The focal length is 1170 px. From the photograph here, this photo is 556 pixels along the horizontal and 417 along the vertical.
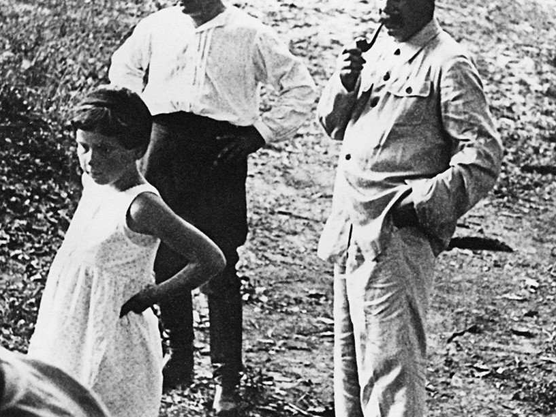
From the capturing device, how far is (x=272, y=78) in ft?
13.5

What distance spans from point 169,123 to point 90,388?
1004 millimetres

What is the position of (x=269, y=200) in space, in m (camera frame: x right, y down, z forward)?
(-0.03, -0.03, 4.41)

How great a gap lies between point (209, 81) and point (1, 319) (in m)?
1.10

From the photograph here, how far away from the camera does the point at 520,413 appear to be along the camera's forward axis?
13.8 feet

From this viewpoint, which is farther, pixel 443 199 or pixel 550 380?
pixel 550 380

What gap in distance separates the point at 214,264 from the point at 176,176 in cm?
53

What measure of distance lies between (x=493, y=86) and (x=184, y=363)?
63.6 inches

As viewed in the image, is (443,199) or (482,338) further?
(482,338)

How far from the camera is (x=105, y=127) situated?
11.6 ft

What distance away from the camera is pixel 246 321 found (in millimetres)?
4277

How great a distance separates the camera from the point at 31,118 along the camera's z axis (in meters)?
4.38

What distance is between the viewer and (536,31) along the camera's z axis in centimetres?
465

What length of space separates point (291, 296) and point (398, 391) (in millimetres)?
811

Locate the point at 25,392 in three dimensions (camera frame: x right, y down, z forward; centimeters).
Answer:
(-75, 54, 348)

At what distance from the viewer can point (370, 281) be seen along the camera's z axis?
143 inches

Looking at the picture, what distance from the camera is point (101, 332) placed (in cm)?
352

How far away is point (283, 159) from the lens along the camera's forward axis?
177 inches

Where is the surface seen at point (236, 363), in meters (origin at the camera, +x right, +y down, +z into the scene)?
(-0.15, 0.55, 4.18)

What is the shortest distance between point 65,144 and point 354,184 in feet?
4.11

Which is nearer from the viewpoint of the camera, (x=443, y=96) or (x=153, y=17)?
(x=443, y=96)
